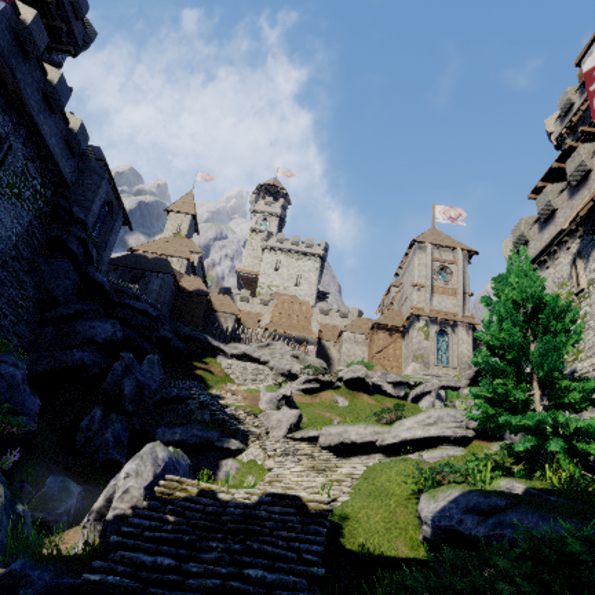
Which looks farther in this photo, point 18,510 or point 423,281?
point 423,281

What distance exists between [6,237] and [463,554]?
26.2 metres

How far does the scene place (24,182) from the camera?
2530 centimetres

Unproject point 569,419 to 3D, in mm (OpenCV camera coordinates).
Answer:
(7227, 3263, 11064)

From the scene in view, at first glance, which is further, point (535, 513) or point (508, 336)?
point (508, 336)

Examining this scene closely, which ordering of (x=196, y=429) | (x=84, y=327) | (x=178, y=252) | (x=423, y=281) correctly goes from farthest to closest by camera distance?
(x=178, y=252)
(x=423, y=281)
(x=84, y=327)
(x=196, y=429)

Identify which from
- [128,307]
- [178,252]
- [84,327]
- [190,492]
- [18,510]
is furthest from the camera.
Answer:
[178,252]

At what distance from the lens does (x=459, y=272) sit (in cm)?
4596

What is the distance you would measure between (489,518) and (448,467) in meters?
3.74

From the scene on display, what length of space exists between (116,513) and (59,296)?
70.8 ft

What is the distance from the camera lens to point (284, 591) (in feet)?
21.6

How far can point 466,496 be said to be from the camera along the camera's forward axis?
8593 mm

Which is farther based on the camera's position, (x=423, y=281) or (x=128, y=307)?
(x=423, y=281)

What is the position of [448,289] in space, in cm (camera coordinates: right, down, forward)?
(1563, -54, 4528)

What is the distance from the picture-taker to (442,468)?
10.9 m

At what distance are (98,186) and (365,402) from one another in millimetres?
24334

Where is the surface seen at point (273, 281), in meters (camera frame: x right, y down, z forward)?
(-3.89, -2.15, 74.76)

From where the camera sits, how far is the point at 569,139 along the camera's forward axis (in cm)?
3790

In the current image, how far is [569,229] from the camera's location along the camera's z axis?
25.2m

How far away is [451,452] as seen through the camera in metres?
16.4

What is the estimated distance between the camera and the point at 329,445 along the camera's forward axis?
794 inches

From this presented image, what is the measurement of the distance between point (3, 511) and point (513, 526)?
11204mm

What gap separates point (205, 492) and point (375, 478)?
5721 millimetres
